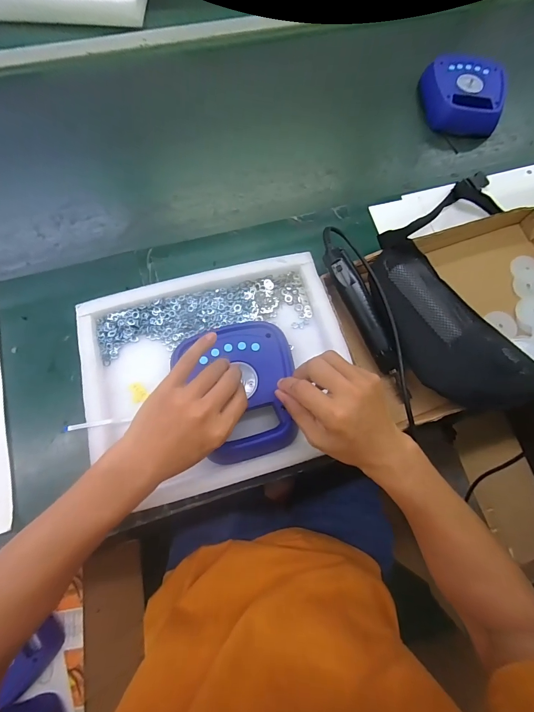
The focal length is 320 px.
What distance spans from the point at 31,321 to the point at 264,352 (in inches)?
14.40

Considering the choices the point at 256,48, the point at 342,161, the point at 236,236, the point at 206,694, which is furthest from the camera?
the point at 256,48

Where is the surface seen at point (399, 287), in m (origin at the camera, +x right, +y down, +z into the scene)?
(0.202, -0.105, 0.488)

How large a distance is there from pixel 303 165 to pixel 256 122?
0.477 ft

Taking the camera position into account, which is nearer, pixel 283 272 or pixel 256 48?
pixel 283 272

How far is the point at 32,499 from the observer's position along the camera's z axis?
0.417 metres

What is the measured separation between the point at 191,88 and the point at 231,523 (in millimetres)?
866

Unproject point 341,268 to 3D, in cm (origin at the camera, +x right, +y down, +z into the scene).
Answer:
(11.1, -13.0, 47.4)

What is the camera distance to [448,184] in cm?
58.1

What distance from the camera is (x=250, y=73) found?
27.43 inches

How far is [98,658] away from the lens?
0.699m

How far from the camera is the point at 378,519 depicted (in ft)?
1.983

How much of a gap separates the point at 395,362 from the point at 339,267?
16.2 centimetres

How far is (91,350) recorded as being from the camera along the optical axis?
1.461 ft

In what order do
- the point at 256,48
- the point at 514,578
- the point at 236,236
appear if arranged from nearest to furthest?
1. the point at 514,578
2. the point at 236,236
3. the point at 256,48

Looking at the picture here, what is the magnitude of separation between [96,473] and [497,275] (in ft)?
2.177

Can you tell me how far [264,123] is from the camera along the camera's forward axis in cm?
64.5

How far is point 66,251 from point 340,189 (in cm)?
49.5

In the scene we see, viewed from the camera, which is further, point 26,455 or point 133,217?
point 133,217

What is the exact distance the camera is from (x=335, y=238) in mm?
514

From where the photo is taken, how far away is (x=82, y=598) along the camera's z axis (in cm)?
71.2

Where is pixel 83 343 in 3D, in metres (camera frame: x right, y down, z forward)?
(-0.254, -0.018, 0.443)
